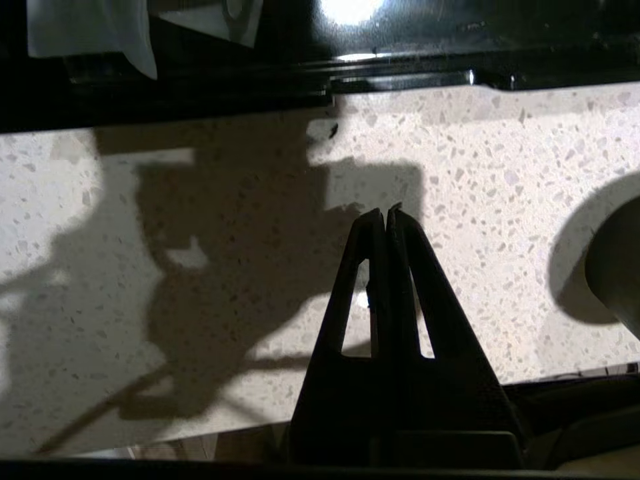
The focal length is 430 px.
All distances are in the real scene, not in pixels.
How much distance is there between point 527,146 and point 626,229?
5.6cm

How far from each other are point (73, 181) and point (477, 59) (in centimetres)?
14.8

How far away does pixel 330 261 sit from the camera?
0.182 m

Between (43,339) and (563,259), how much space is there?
231 millimetres

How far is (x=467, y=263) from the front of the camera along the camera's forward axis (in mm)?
188

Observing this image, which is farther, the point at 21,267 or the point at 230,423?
the point at 230,423

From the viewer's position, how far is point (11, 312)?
0.183m

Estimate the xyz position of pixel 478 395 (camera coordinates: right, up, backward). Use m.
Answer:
(0.029, -0.029, -0.078)

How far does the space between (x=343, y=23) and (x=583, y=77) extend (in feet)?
0.248

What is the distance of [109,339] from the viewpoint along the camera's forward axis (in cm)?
19.1

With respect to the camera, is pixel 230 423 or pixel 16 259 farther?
pixel 230 423

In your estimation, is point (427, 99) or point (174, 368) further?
point (174, 368)

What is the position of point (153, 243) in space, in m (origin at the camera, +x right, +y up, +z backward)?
(-0.065, -0.001, -0.174)

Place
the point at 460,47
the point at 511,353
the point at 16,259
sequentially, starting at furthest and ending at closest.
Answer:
the point at 511,353, the point at 16,259, the point at 460,47

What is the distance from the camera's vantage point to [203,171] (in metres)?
0.163

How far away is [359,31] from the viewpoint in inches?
5.63

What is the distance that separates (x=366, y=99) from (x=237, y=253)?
7.8 cm

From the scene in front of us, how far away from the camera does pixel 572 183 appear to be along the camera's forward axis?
17.6 centimetres

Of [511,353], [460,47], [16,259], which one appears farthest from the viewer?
[511,353]

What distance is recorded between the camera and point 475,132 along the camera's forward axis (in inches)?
6.46

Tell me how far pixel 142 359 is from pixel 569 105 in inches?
8.21

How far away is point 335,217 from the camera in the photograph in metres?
0.174

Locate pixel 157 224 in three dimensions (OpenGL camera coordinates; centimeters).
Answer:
(-6.2, 0.6, -17.1)
